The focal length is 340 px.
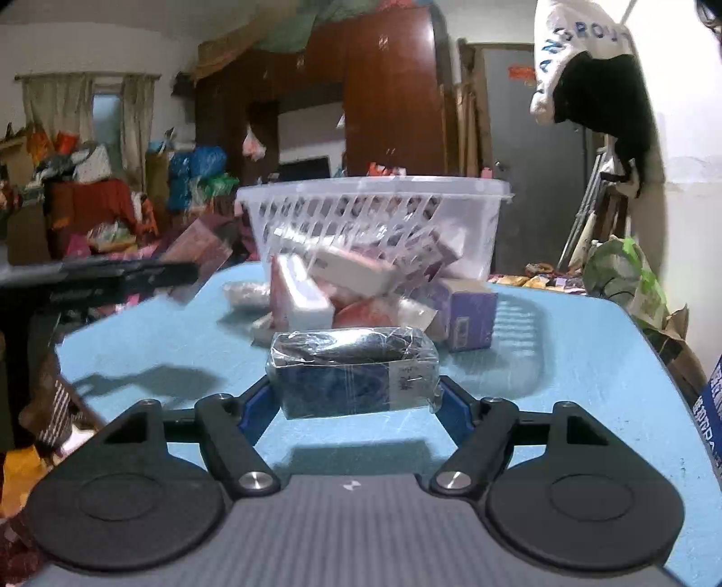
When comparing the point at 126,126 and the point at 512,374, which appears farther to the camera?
the point at 126,126

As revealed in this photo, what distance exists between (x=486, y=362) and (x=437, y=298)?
6.3 cm

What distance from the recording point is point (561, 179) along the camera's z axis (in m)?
2.095

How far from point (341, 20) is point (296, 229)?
281.5 centimetres

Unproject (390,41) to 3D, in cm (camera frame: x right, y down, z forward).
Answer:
(25.1, -196.6, 197.7)

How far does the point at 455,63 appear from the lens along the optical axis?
7.414ft

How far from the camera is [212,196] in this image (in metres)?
2.834

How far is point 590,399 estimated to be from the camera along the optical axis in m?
0.177

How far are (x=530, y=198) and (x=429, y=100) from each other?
1.060 metres

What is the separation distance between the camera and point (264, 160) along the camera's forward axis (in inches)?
124.43

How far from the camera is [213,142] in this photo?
3.044 meters

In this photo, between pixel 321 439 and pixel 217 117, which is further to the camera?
pixel 217 117

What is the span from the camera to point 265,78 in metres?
2.539

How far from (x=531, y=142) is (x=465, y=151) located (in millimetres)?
541

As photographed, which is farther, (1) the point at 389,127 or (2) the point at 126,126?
(2) the point at 126,126

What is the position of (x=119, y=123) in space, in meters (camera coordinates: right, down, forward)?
(-2.668, -1.989, 2.668)

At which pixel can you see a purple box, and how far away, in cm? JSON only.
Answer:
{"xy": [469, 313], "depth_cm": 23.8}

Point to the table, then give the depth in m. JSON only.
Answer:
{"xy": [586, 361], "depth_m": 0.219}

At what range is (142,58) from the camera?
8.291 ft
